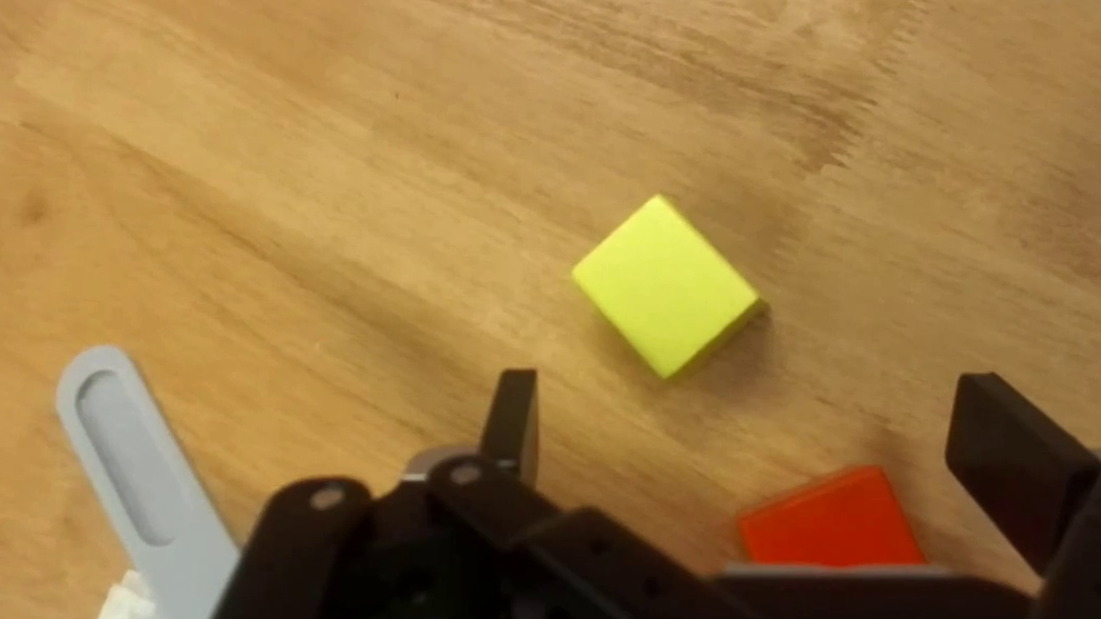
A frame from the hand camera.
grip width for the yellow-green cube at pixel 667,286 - 35 millimeters
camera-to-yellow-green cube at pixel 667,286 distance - 173 millimeters
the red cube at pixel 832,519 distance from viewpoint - 170 millimeters
